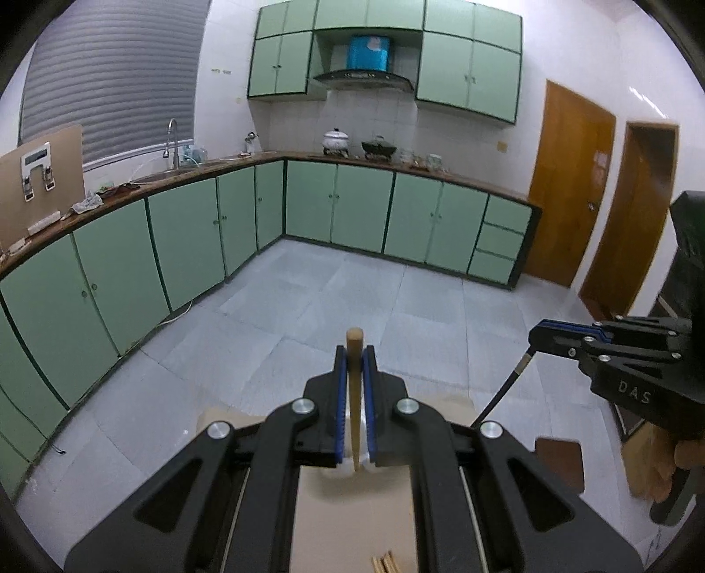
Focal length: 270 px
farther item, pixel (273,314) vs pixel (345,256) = Pixel (345,256)
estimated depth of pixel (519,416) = 104 cm
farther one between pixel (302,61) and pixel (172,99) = Pixel (302,61)
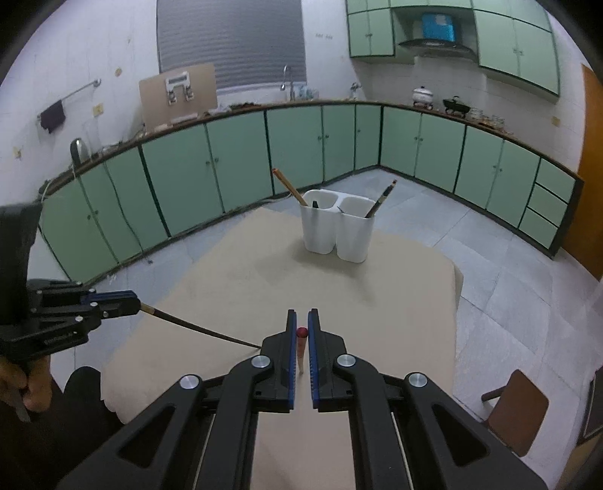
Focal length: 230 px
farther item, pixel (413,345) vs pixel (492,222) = Pixel (492,222)
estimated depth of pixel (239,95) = 165 cm
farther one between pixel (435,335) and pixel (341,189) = Pixel (341,189)
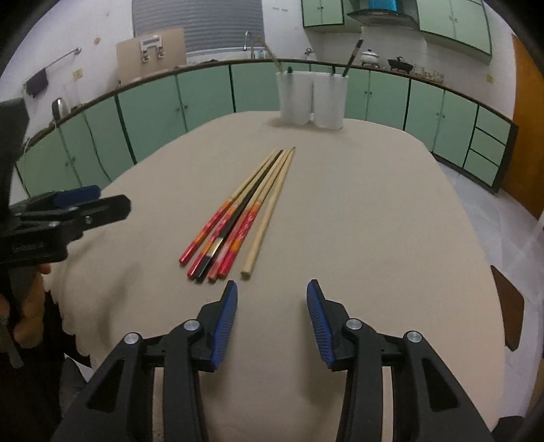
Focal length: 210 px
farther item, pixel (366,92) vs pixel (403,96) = Pixel (366,92)
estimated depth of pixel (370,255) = 16 cm
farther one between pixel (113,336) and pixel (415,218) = Pixel (415,218)
